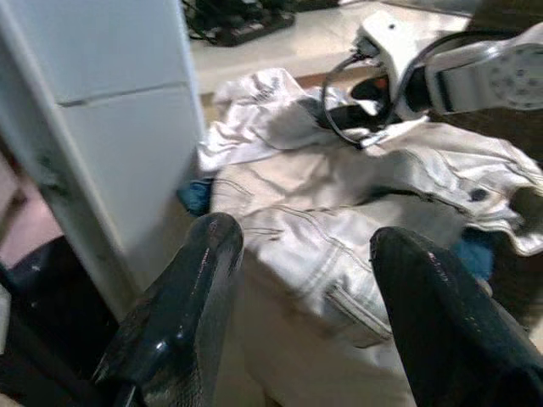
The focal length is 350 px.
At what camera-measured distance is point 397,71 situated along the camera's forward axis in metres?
0.33

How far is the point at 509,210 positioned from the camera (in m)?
0.32

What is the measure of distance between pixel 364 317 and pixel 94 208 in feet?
1.00

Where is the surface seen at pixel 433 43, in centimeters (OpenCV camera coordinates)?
(15.6, -15.7, 33.8)

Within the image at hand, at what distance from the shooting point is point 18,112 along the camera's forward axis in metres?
0.34

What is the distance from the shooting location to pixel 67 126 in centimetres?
32.0

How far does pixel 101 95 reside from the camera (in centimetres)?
32.2

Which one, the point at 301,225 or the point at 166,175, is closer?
the point at 301,225

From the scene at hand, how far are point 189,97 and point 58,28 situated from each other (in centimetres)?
12.1

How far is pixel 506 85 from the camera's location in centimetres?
28.1

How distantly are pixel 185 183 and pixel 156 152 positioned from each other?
5.2cm

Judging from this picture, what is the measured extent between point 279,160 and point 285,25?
0.64 metres

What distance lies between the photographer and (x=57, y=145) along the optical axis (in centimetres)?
33.8

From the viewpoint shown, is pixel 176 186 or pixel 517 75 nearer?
pixel 517 75

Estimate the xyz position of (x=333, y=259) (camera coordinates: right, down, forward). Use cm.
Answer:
(4.1, 3.9, 24.2)

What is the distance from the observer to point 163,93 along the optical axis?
0.34m

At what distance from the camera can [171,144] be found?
37.8cm

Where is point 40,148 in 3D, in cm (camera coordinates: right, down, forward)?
(-24.6, -5.7, 36.3)

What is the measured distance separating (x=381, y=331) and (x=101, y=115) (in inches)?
12.17

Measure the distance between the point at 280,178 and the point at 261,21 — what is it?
65.8cm

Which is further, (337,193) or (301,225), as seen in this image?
(337,193)
